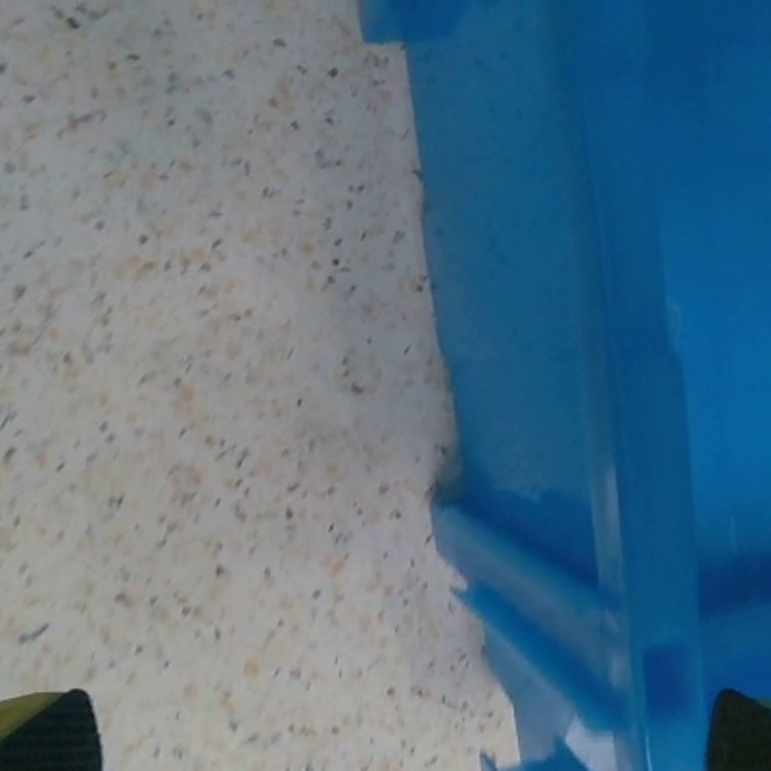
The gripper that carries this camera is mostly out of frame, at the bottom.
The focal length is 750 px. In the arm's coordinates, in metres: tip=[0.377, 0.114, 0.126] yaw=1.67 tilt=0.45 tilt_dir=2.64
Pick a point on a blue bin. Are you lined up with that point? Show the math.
Blue bin: pixel (714, 219)
Going straight down, the gripper lands at: (294, 540)
Gap right in the picture ≈ 0.122 m
Gap up in the picture ≈ 0.090 m
Picture right, in the arm's axes = (cos(yaw), sin(yaw)) = (cos(1.67), sin(1.67)) = (-0.099, 0.995)
Picture up, in the arm's axes = (-sin(yaw), cos(yaw)) = (-0.995, -0.099)
Move = gap right · picture right + gap up · picture up = 0.122 · (-0.099, 0.995) + 0.090 · (-0.995, -0.099) = (-0.102, 0.112) m
New position = tip + move = (0.377, 0.114) + (-0.102, 0.112) = (0.275, 0.226) m
Length of the move = √((-0.102)² + 0.112²) = 0.151 m
Lined up (within 0.02 m)? 0.151 ≥ 0.02, so no
